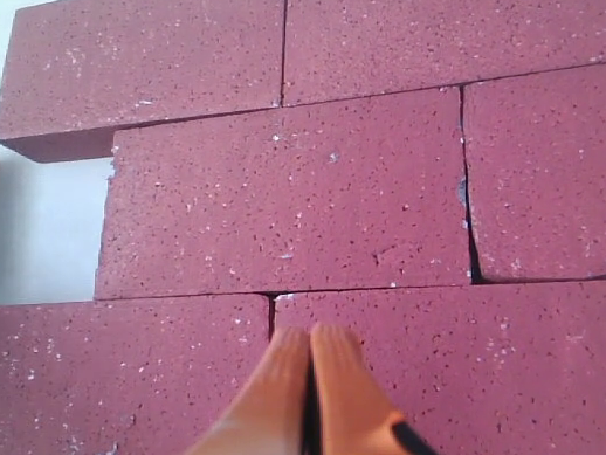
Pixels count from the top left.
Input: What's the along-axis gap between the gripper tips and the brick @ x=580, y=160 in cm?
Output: 19.3 cm
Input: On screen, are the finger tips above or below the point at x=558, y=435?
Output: above
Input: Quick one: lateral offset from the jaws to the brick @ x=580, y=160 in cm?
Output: right: 14.2 cm
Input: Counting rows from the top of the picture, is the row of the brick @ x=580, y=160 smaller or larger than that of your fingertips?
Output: smaller
